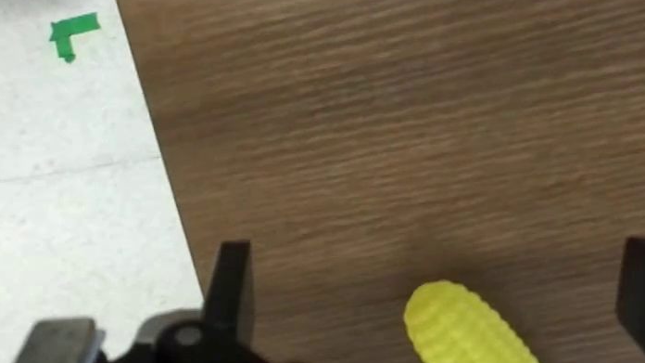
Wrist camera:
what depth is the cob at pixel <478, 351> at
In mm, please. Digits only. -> 234
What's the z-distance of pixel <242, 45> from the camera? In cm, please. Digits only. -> 25.2
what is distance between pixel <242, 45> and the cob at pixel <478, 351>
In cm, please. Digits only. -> 13.8
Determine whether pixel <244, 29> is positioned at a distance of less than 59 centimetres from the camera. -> Yes
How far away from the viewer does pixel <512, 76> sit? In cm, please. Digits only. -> 24.3
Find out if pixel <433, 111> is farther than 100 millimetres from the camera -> Yes
